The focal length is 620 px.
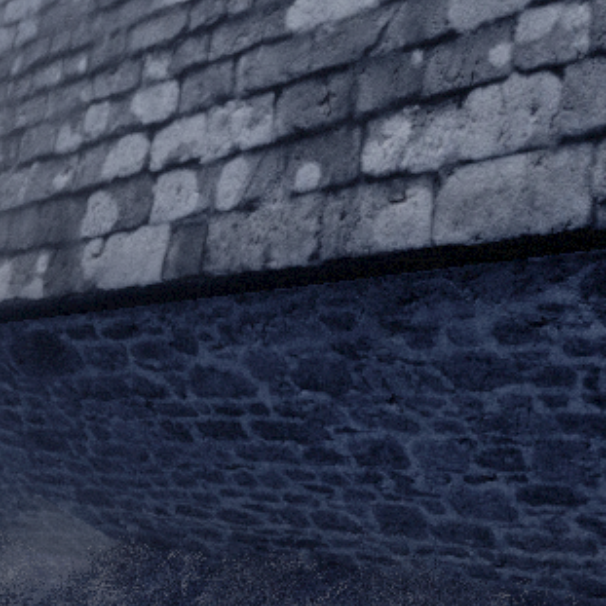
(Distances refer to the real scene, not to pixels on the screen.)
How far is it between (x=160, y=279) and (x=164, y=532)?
115 inches

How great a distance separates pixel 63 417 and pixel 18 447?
94 cm

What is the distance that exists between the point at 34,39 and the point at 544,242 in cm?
405

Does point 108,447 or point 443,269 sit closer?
point 443,269

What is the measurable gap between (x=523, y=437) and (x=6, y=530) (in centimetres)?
603

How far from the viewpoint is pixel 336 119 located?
9.93 feet

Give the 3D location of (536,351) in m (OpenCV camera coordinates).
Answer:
(1.08, 0.22, 2.71)

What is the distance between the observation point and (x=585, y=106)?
2.26 metres

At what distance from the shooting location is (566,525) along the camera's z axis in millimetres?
3151

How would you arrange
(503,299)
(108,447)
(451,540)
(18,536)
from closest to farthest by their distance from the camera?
(503,299), (451,540), (108,447), (18,536)

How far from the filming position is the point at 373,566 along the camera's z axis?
425cm

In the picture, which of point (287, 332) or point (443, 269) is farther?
point (287, 332)

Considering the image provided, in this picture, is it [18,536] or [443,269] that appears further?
[18,536]

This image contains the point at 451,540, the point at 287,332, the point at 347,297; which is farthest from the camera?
the point at 451,540

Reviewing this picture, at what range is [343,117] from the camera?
9.84 feet

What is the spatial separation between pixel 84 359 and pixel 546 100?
342 centimetres

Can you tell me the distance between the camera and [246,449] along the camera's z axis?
4.21 meters

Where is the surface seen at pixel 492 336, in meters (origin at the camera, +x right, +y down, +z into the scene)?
(0.89, 0.16, 2.80)

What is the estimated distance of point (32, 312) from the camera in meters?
4.20

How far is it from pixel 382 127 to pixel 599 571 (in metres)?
2.69

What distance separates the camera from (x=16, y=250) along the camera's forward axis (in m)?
4.33

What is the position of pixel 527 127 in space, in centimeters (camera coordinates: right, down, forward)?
(88, -67, 239)

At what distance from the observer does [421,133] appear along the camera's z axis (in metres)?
2.69
